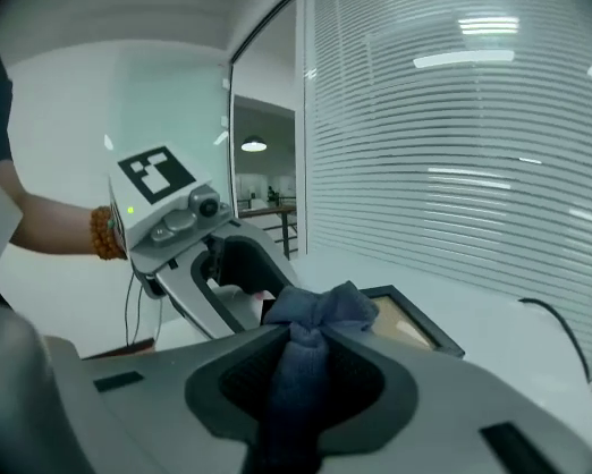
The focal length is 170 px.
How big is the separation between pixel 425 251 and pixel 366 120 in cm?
41.0

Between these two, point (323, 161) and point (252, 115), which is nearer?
point (323, 161)

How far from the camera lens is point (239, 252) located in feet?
0.558

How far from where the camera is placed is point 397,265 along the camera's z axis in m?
0.442

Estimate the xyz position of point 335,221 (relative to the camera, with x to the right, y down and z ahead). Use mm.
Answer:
(135, -54, 583)

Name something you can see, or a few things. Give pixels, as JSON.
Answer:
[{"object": "cloth", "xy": [309, 319]}]

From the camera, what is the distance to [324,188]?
23.21 inches

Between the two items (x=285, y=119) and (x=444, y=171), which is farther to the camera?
(x=285, y=119)

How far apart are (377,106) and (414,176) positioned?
0.770 ft

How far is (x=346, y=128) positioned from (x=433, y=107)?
264 millimetres

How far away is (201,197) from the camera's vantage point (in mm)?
134

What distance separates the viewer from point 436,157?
320 mm

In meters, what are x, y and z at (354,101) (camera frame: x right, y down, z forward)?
(0.177, -0.428, 0.442)

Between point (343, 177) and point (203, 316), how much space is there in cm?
53.9

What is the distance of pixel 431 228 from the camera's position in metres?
0.360

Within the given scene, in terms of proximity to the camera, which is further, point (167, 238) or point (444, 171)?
point (444, 171)

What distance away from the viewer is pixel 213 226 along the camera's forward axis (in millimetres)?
155

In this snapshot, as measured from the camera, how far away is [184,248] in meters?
0.128
